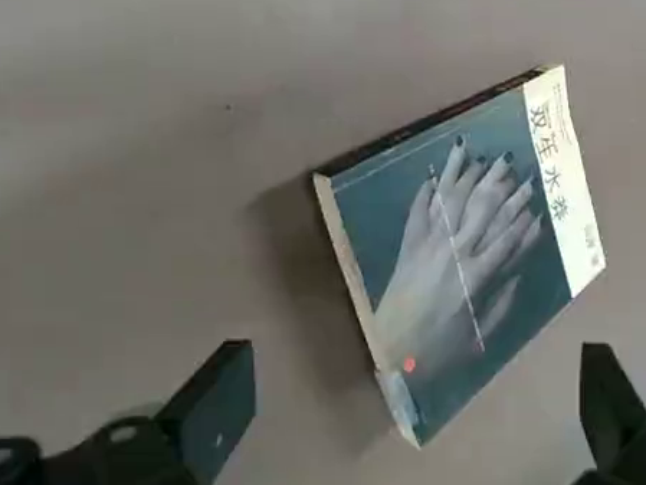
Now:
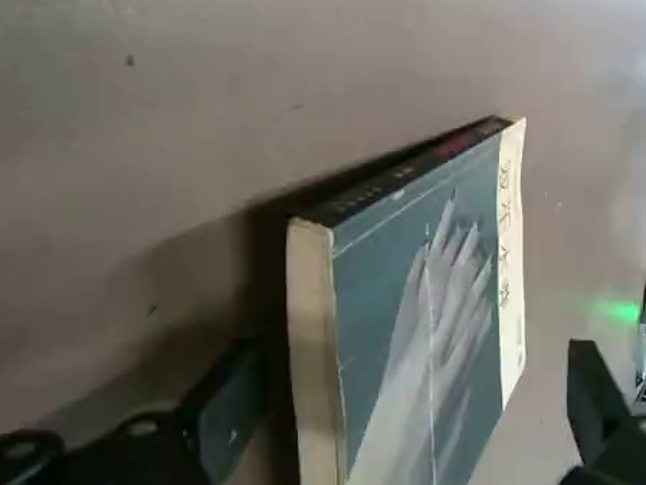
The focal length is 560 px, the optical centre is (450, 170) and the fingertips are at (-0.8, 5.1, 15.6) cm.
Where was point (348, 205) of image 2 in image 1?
[340, 165]
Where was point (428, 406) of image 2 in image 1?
[459, 282]
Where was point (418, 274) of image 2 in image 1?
[428, 198]
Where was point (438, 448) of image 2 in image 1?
[479, 312]
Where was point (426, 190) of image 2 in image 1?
[424, 143]
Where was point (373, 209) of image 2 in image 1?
[362, 165]
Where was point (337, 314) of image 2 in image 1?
[344, 224]
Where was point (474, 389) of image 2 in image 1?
[523, 276]
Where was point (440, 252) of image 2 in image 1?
[454, 181]
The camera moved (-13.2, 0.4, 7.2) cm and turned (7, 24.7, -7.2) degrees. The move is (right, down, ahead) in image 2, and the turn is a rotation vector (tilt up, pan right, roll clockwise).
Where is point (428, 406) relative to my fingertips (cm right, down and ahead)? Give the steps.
Same point in image 1: (459, 282)
Lens distortion: small
Corrected for the turn = (459, 282) rotated by (-7, -24.7, 7.2) degrees = (177, 355)
Parallax in x = 177 - 428 = -251 px
Pixels from centre = 177 - 450 = -273 px
Depth = (focal length * move right - pixels from centre * move ahead) / parallax = (560 * (-13.2) - (-273) * 7.2) / (-251) = (-7392 - (-1965.6)) / (-251) = -5426.4 / (-251) = 21.6 cm
Right of the camera = (x - centre x) * depth / focal length = (428 - 450) * 21.6 / 560 = -0.8 cm
Down from the camera = (y - centre y) * depth / focal length = (406 - 170) * 21.6 / 560 = 9.1 cm
From the fingertips = (right, down, depth) - fingertips = (-0.8, 9.1, 21.6) - (-0.8, 5.1, 15.6) = (0.0, 4.0, 6.0) cm
Between the fingers? no
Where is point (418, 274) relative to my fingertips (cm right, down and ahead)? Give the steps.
Same point in image 1: (428, 198)
Lens distortion: small
Corrected for the turn = (428, 198) rotated by (-7, -24.7, 7.2) degrees = (154, 256)
Parallax in x = 154 - 418 = -264 px
Pixels from centre = 154 - 450 = -296 px
Depth = (focal length * move right - pixels from centre * move ahead) / parallax = (560 * (-13.2) - (-296) * 7.2) / (-264) = (-7392 - (-2131.2)) / (-264) = -5260.8 / (-264) = 19.9 cm
Right of the camera = (x - centre x) * depth / focal length = (418 - 450) * 19.9 / 560 = -1.1 cm
Down from the camera = (y - centre y) * depth / focal length = (274 - 170) * 19.9 / 560 = 3.7 cm
From the fingertips = (right, down, depth) - fingertips = (-1.1, 3.7, 19.9) - (-0.8, 5.1, 15.6) = (-0.3, -1.4, 4.3) cm
Between the fingers? no
